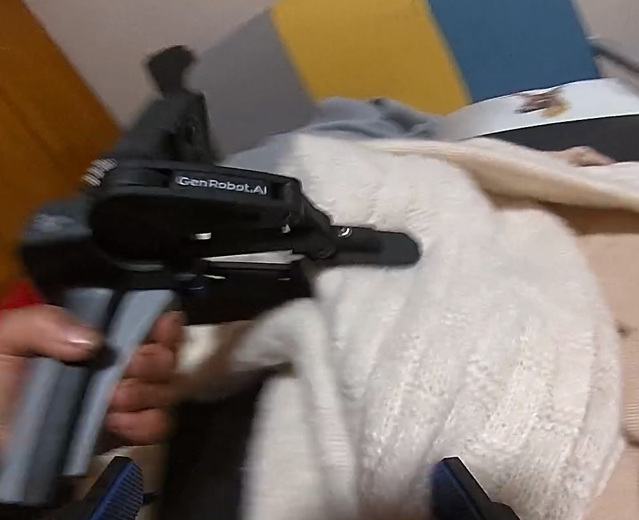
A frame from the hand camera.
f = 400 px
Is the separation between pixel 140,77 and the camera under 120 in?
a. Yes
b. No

a

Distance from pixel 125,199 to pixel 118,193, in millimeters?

4 mm

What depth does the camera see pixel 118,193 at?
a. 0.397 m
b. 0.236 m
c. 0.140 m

c

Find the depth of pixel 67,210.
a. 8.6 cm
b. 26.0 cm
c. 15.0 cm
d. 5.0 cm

c

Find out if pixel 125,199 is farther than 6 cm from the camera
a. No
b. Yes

b

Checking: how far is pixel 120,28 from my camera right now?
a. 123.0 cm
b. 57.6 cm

a

